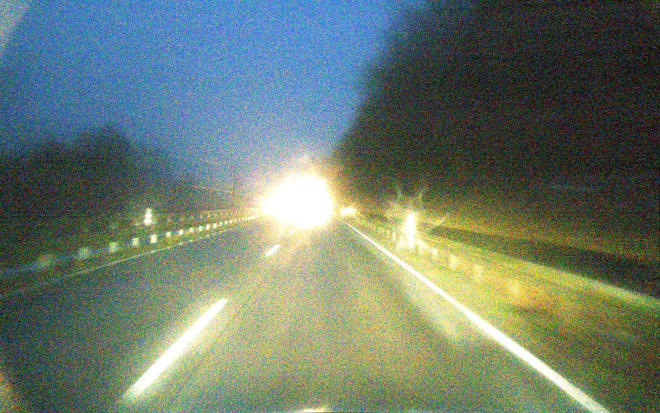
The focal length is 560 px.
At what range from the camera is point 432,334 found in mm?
6517

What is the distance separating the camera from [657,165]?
10.5m

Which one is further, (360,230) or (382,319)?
(360,230)

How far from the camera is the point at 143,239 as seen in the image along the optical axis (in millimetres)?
18055

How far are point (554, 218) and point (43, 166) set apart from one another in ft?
136

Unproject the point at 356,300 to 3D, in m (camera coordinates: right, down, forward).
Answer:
(0.33, 1.44, 8.57)

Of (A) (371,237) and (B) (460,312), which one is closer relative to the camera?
(B) (460,312)

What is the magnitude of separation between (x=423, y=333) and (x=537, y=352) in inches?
53.1

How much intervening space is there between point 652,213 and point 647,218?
104 mm

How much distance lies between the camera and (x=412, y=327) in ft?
22.2

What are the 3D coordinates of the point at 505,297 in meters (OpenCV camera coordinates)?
(2.66, 1.41, 8.69)

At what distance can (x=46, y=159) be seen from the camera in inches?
1708

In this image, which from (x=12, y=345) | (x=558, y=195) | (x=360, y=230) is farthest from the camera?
(x=360, y=230)

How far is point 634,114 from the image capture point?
1268cm

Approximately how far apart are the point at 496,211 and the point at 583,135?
10.1 feet

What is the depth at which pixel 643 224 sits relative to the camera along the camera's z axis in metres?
8.45

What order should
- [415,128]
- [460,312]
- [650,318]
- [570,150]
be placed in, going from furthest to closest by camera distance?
1. [415,128]
2. [570,150]
3. [460,312]
4. [650,318]

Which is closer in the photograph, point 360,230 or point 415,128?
point 360,230

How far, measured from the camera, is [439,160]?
96.2ft

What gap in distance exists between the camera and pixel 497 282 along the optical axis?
11057mm

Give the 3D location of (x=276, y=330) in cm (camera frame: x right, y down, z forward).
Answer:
(-69, 143, 655)

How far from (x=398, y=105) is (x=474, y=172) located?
12.5 metres

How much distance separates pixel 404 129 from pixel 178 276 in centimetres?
3051
